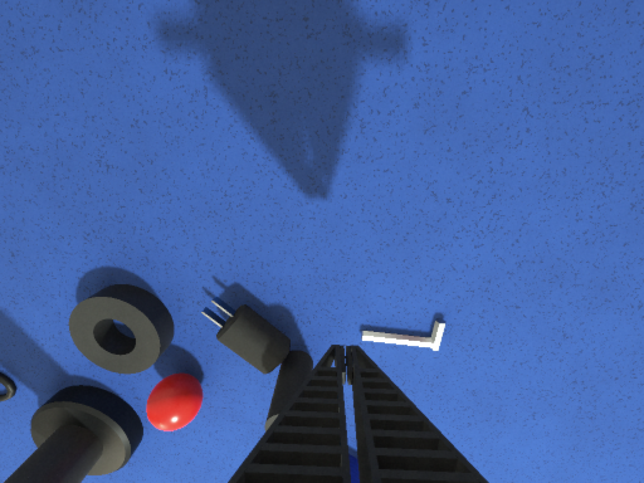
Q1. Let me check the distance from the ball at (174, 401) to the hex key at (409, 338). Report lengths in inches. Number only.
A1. 7.1

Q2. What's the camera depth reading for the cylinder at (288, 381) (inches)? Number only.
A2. 7.6

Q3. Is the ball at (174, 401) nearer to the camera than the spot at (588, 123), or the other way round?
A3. spot at (588, 123)

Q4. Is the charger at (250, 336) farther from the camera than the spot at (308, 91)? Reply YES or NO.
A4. YES

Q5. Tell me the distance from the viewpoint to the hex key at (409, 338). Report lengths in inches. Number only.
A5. 8.2

